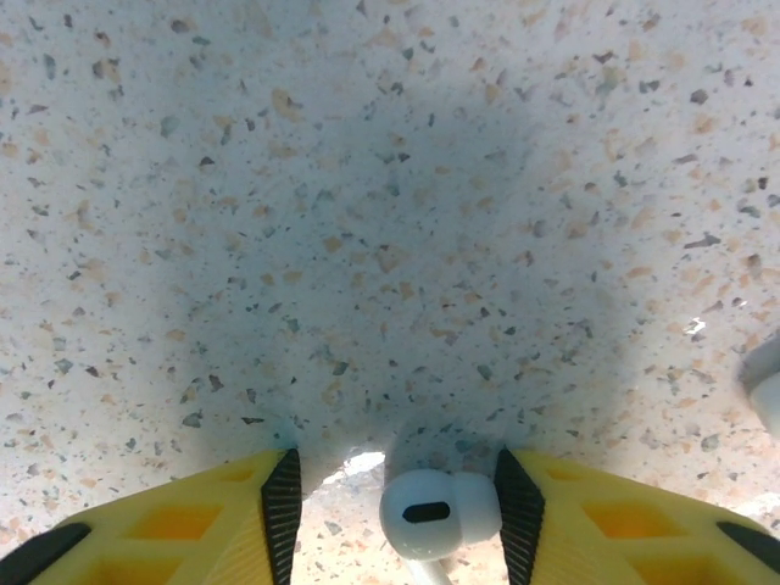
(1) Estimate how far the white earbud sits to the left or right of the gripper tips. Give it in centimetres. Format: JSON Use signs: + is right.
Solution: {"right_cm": 0.7}
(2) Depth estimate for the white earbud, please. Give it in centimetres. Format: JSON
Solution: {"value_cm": 8.2}
